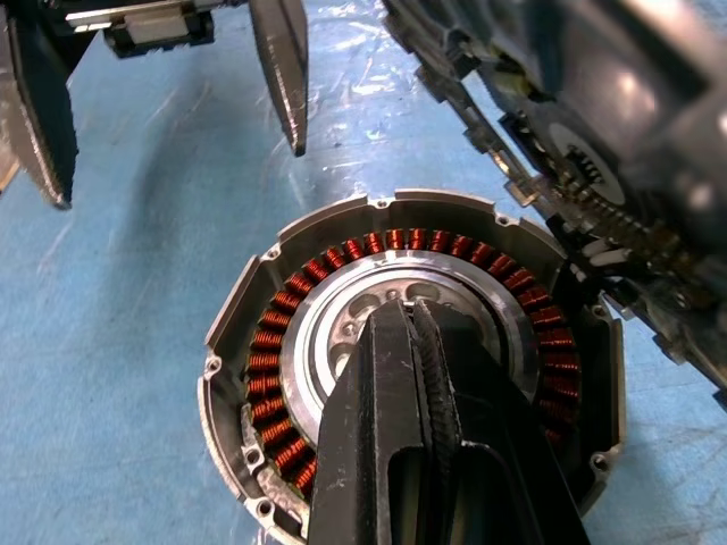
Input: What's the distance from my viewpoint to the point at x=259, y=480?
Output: 0.088 m.
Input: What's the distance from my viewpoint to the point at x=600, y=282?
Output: 0.086 m.
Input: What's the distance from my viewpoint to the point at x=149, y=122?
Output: 0.224 m.
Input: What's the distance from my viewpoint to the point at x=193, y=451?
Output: 0.122 m.
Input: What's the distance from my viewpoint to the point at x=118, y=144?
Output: 0.215 m.
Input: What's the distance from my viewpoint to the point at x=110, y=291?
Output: 0.159 m.
